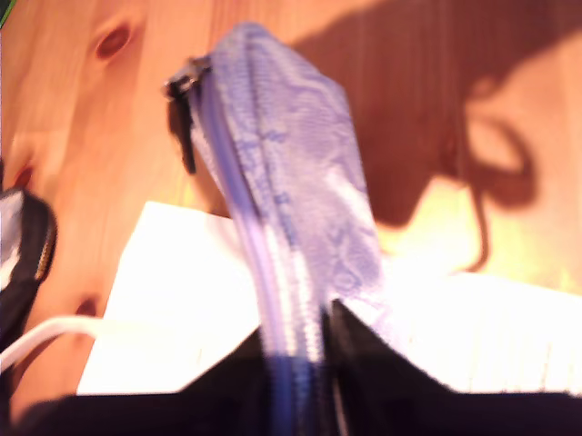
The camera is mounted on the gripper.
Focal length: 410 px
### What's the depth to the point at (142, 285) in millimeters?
Approx. 221 mm.

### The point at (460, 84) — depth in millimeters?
Approx. 202 mm.

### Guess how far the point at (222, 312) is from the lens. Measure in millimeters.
Approx. 204 mm.

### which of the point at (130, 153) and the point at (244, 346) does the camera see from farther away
The point at (130, 153).

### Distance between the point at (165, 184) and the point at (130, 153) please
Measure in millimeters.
Approx. 34 mm.

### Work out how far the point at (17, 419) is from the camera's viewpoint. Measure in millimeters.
Approx. 222 mm.

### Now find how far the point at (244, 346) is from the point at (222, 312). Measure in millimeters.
Approx. 108 mm.

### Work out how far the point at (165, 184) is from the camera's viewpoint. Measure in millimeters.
Approx. 235 mm.

